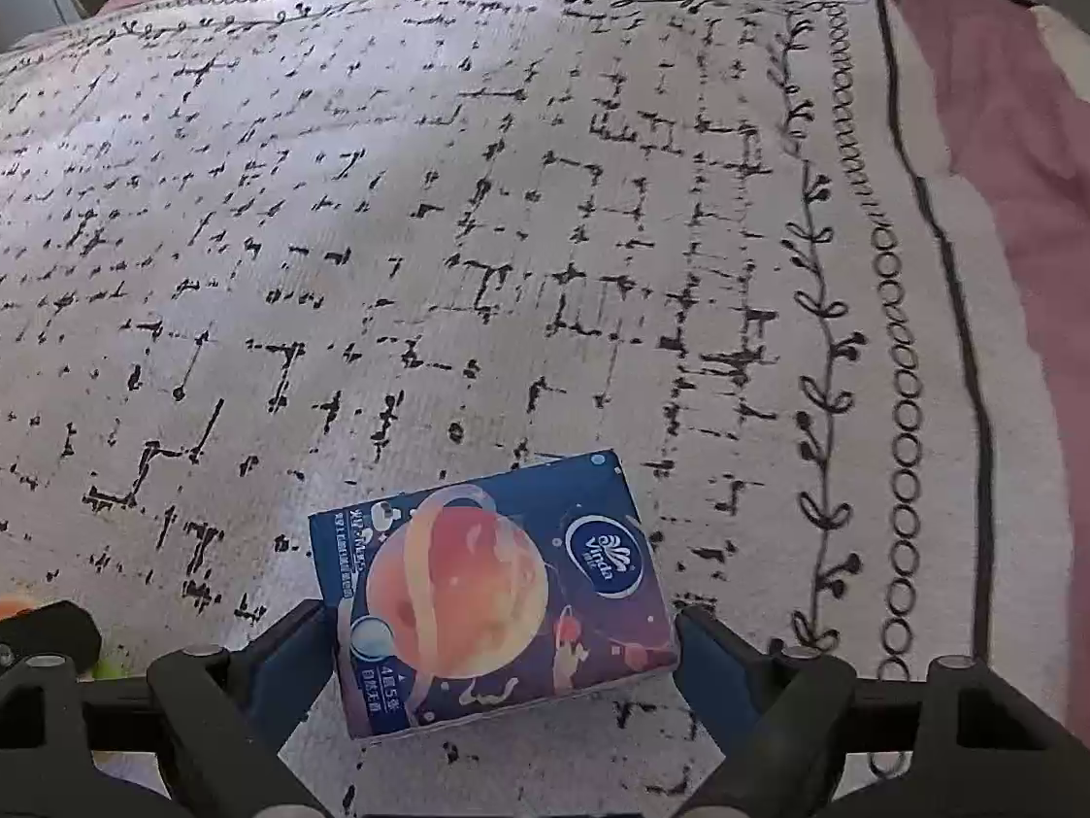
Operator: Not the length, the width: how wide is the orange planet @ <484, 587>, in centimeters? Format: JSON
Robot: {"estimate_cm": 3}
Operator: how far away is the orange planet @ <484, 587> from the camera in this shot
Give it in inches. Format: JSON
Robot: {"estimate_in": 5}
